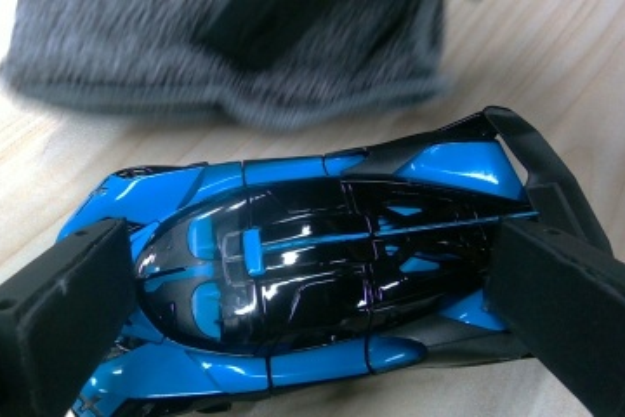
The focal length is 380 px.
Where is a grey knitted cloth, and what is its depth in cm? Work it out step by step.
Location: (105, 56)
Edge pixels: (2, 64), (438, 64)
Size in pixels = 438 - 2 = 436 px
Real size ≈ 13.7 cm
Depth = focal length * real size / size in pixels = 380 * 13.7 / 436 = 11.9 cm
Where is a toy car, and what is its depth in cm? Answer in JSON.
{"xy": [311, 256], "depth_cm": 9.0}
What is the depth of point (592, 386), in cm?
6.1
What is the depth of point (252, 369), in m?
0.09
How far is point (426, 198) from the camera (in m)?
0.10
